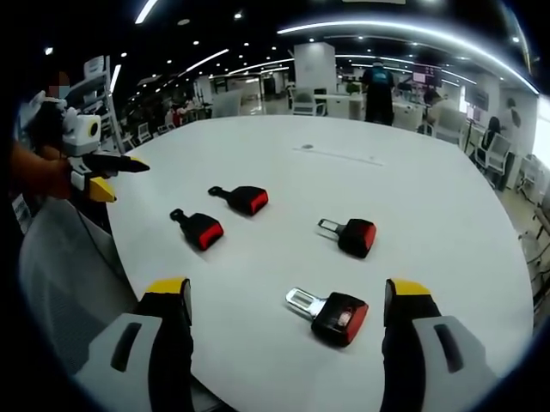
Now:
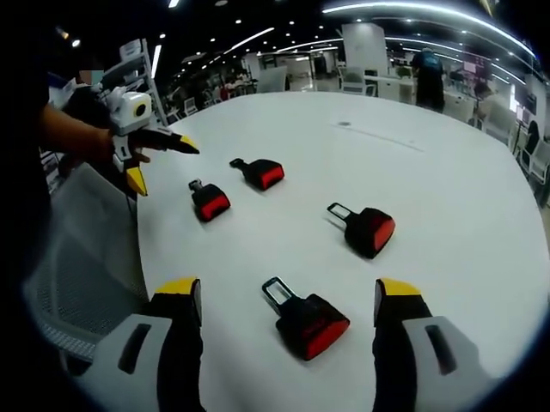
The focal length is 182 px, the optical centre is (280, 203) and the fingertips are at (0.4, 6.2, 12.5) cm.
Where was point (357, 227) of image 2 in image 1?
[347, 235]
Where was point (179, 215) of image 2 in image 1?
[170, 247]
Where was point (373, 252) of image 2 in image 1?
[365, 253]
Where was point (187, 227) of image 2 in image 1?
[185, 258]
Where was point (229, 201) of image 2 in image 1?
[222, 228]
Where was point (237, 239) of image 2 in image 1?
[242, 262]
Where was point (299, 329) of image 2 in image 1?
[330, 323]
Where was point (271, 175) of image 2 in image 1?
[258, 200]
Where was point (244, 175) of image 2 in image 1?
[228, 202]
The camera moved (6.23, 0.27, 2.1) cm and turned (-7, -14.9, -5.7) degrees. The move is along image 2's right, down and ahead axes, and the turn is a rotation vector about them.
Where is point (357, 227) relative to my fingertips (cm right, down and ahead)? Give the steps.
Same point in image 1: (347, 235)
Lens distortion: small
Corrected for the turn = (347, 235) rotated by (7, 14.9, 5.7) degrees = (403, 225)
Shift in x = 403 - 357 = 46 px
Pixels from centre = 403 - 280 = 123 px
Depth = (focal length * move right - pixels from centre * move ahead) / shift = (182 * 6.23 - 123 * 2.1) / 46 = (1133.86 - 258.3) / 46 = 875.56 / 46 = 19.0 cm
Right of the camera ~ 8.7 cm
Down from the camera ~ 2.6 cm
From the fingertips = (right, down, depth) - fingertips = (8.7, 2.6, 19.0) - (0.4, 6.2, 12.5) = (8.3, -3.6, 6.5) cm
Between the fingers? no
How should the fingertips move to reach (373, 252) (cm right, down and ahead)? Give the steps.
Same point in image 1: (365, 253)
Lens distortion: significant, but it mostly cancels in the depth
Corrected for the turn = (365, 253) rotated by (7, 14.9, 5.7) degrees = (423, 248)
Shift in x = 423 - 373 = 50 px
Pixels from centre = 423 - 280 = 143 px
Depth = (focal length * move right - pixels from centre * move ahead) / shift = (182 * 6.23 - 143 * 2.1) / 50 = (1133.86 - 300.3) / 50 = 833.56 / 50 = 16.7 cm
Right of the camera ~ 9.7 cm
Down from the camera ~ 5.1 cm
From the fingertips = (right, down, depth) - fingertips = (9.7, 5.1, 16.7) - (0.4, 6.2, 12.5) = (9.3, -1.1, 4.2) cm
Between the fingers? no
